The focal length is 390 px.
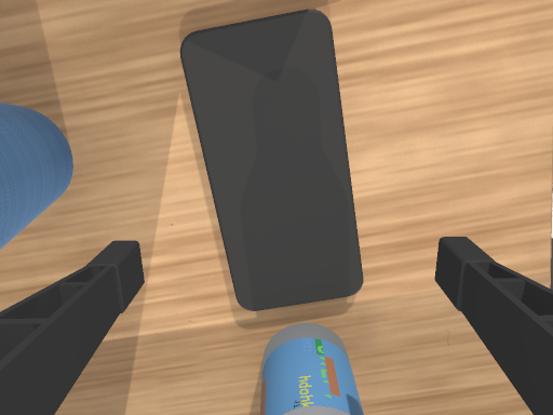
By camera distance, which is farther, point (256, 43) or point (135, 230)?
point (135, 230)

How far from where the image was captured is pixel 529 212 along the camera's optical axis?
0.224 metres

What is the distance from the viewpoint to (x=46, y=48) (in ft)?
0.656

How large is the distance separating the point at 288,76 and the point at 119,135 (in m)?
0.096

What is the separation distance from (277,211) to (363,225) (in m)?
0.052

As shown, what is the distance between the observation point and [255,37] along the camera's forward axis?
19.1cm

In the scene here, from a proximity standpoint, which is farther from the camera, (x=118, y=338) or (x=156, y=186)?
(x=118, y=338)

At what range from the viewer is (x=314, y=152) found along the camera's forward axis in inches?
8.13

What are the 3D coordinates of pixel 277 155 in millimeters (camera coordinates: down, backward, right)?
(-27, -207, 0)

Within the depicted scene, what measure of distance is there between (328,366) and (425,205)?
103 millimetres

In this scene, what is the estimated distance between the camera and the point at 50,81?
0.671ft

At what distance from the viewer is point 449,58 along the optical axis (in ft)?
0.659

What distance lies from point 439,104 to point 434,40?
32mm

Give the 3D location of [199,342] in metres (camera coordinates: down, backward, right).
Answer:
(0.085, -0.249, -0.049)

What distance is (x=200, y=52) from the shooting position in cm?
19.3

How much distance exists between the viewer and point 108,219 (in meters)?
0.226

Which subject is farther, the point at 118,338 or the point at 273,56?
the point at 118,338

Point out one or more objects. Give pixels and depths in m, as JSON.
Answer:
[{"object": "phone", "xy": [277, 157], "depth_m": 0.207}]
